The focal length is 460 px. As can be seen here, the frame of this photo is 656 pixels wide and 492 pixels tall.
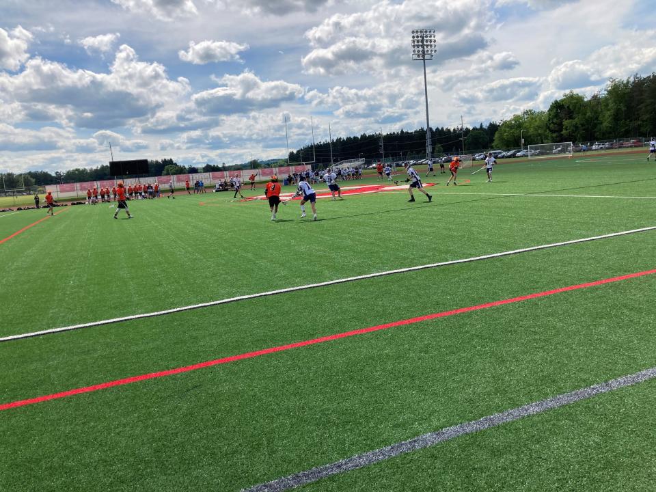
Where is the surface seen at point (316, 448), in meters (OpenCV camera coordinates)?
(-0.08, 1.37, 3.10)

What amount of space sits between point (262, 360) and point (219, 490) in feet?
6.09

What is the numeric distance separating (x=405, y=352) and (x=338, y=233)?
8639mm

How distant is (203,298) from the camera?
720 cm

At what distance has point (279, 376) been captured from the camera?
4.20 metres

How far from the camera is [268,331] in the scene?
213 inches

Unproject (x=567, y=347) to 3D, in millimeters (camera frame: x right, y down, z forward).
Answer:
(2238, 948, 4285)

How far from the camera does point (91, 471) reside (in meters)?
3.06

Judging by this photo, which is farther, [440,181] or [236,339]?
[440,181]

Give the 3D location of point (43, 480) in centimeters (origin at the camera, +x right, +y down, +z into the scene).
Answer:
(-186, 153, 299)

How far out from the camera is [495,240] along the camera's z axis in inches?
383

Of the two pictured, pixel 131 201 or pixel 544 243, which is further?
pixel 131 201

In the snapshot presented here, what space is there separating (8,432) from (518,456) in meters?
3.81

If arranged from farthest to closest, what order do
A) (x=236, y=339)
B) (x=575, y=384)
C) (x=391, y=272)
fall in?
(x=391, y=272), (x=236, y=339), (x=575, y=384)

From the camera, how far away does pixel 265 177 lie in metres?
76.0

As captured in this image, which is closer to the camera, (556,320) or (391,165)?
(556,320)

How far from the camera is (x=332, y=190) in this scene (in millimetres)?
27016

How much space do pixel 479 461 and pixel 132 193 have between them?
62.8m

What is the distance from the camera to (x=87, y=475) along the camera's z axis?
302cm

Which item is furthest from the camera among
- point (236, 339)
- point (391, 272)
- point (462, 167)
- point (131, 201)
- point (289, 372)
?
point (462, 167)

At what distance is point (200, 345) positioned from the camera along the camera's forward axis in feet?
17.0

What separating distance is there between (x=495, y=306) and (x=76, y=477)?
4572 millimetres

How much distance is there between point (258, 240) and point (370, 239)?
131 inches
